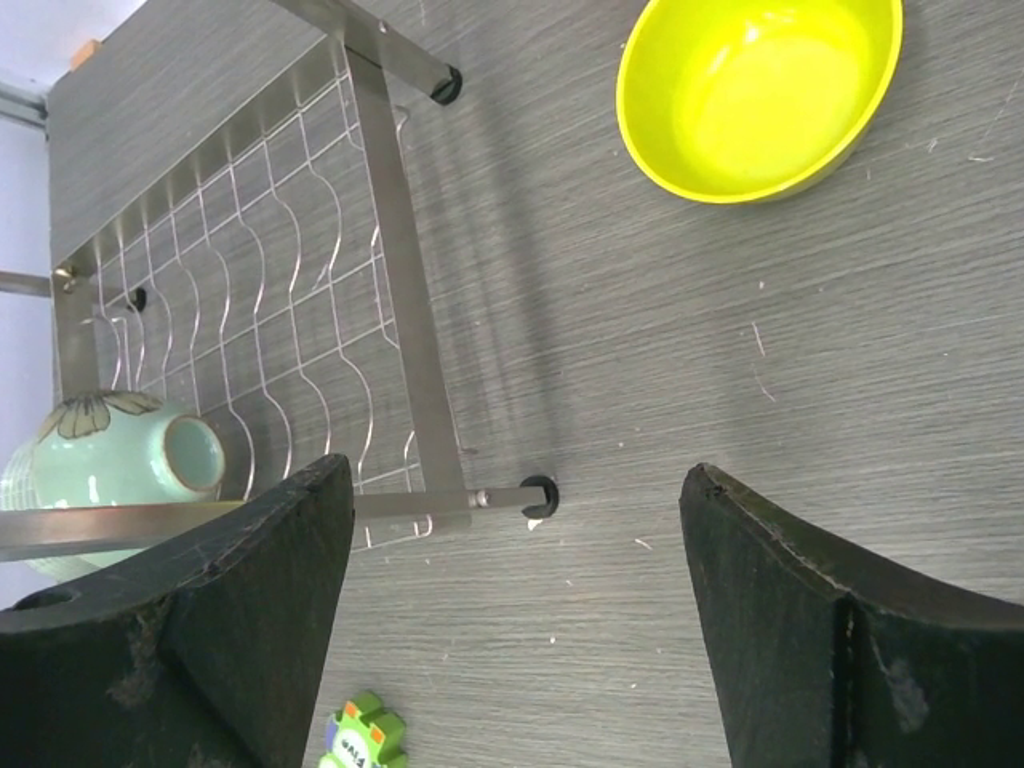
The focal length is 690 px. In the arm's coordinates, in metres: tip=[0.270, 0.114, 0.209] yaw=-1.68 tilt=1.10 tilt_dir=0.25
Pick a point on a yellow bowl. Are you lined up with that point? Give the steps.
Yellow bowl: at (751, 76)
Going straight down, the gripper lands at: (770, 474)
Gap right in the picture ≈ 0.005 m (measured in the arm's xy plane; from this camera angle, the point appears left of the landing spot)
Gap up in the picture ≈ 0.179 m
Picture right, in the arm's axes = (cos(yaw), sin(yaw)) = (cos(-1.68), sin(-1.68)) = (-0.109, -0.994)
Picture up, in the arm's axes = (-sin(yaw), cos(yaw)) = (0.994, -0.109)
Move = gap right × picture right + gap up × picture up = 0.005 × (-0.109, -0.994) + 0.179 × (0.994, -0.109) = (0.177, -0.024) m
New position = tip + move = (0.270, 0.114) + (0.177, -0.024) = (0.447, 0.090) m
Distance to move = √(0.177² + (-0.024)²) = 0.179 m
Lined up (within 0.02 m)? 0.179 ≥ 0.02, so no
